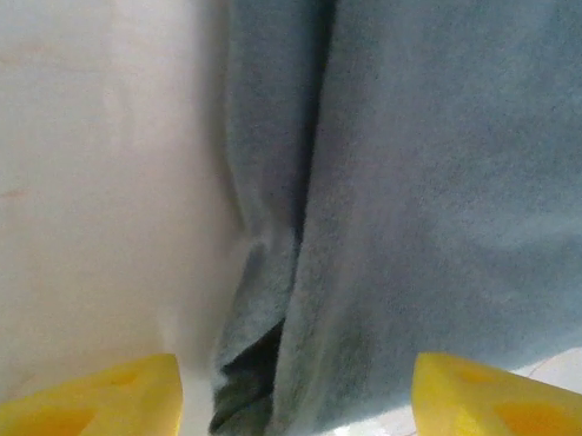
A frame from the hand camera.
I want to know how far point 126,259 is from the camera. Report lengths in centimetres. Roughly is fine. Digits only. 9
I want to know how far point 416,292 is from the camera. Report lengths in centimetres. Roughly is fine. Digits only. 13
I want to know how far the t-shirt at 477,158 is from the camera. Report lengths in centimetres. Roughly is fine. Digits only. 12
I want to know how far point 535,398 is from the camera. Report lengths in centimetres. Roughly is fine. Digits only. 7
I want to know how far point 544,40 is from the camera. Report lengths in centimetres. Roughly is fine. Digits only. 12
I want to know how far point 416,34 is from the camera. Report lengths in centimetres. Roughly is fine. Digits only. 10
